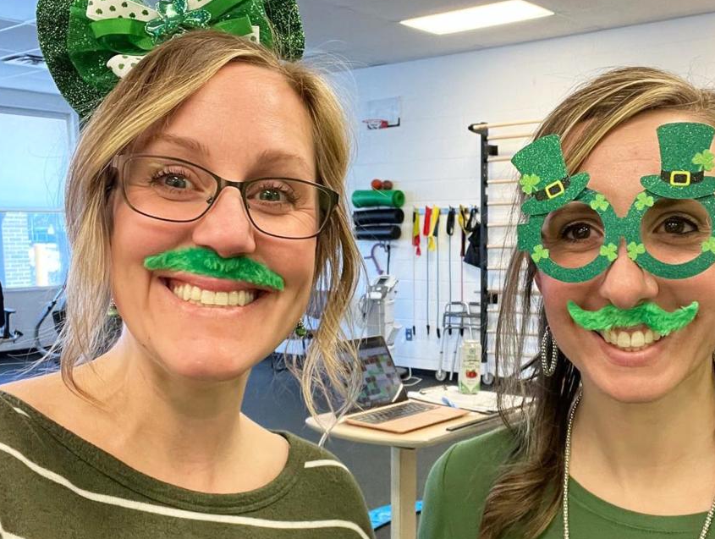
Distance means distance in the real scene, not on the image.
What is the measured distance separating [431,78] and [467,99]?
434mm

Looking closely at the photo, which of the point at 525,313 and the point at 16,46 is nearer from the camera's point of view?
the point at 525,313

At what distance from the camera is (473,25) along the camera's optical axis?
611 centimetres

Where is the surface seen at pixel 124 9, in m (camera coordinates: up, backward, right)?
(0.33, -1.06, -0.29)

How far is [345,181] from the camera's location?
3.81 feet

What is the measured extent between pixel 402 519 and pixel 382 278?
399 centimetres

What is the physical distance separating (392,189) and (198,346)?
261 inches

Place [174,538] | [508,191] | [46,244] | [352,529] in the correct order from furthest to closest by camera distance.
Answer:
[46,244] → [508,191] → [352,529] → [174,538]

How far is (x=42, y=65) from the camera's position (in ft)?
25.0

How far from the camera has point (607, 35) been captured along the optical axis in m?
6.14

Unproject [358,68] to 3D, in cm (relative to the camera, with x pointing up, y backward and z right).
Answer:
(186, -776, 1)

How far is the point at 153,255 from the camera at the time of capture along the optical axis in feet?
3.02

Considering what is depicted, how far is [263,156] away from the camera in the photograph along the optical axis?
961 mm

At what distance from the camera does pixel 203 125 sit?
0.94 m

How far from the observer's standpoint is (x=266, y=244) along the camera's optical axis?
96cm

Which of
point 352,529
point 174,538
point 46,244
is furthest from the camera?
point 46,244

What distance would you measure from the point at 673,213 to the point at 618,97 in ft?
0.55

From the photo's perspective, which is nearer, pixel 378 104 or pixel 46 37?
pixel 46 37

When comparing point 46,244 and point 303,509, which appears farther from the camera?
point 46,244

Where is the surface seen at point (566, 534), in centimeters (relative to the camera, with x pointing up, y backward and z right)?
(-34, -104, 27)

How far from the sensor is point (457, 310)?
23.2 feet

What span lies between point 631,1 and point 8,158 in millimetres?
6968

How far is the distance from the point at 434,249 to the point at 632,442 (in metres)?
6.21
